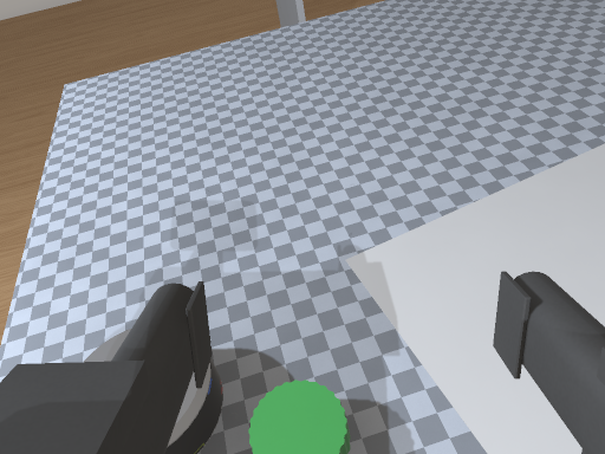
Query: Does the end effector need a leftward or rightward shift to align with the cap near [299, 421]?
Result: left
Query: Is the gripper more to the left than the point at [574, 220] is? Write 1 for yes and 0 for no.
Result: 1
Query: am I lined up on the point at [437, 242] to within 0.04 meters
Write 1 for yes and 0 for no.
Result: 0
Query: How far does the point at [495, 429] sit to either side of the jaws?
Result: 0.088 meters right
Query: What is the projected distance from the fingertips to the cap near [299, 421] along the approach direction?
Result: approximately 0.093 meters
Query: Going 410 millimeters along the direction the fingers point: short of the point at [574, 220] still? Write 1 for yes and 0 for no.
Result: 0
